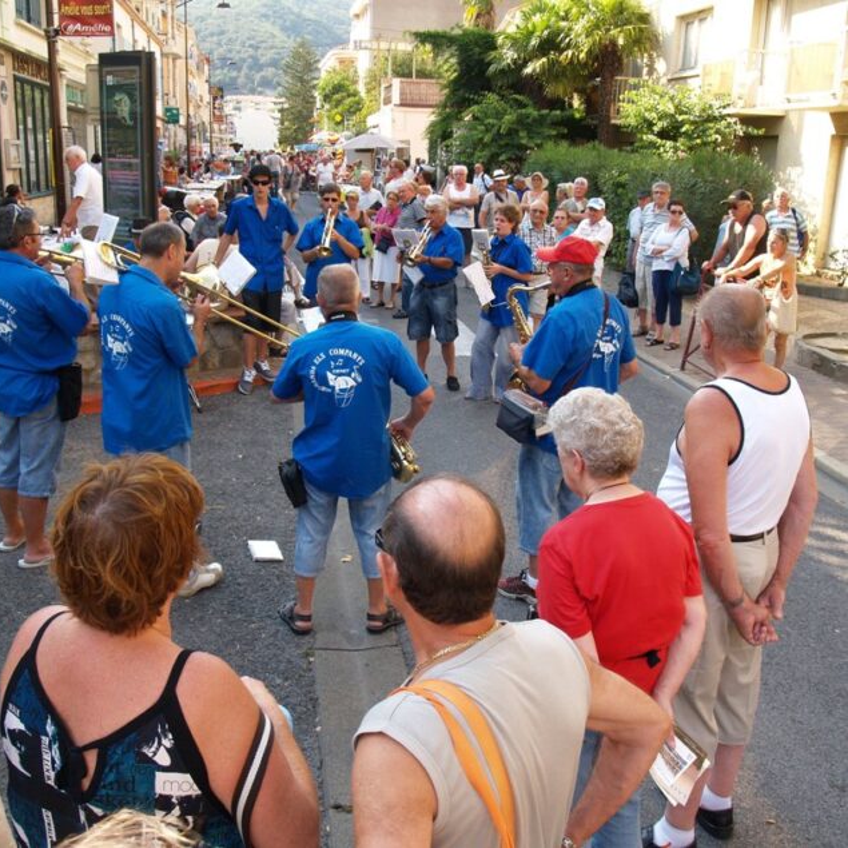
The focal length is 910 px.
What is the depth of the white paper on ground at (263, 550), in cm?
544.1
